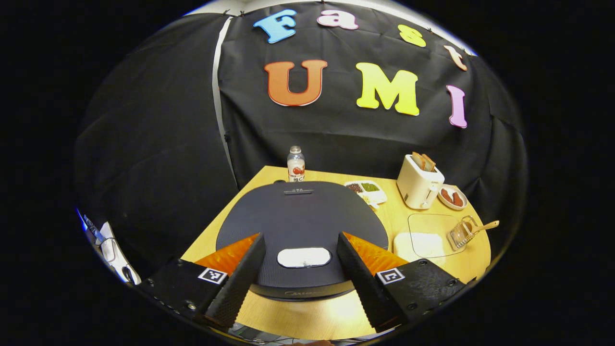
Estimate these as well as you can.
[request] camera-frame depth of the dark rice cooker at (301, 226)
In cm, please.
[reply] 18.0
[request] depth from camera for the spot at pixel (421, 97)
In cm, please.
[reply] 49.4
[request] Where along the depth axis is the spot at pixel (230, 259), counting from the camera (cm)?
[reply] 9.0
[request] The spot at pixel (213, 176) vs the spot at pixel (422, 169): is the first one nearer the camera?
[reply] No
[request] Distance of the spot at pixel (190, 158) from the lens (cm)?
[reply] 60.0
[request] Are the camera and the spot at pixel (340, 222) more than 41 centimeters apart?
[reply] No
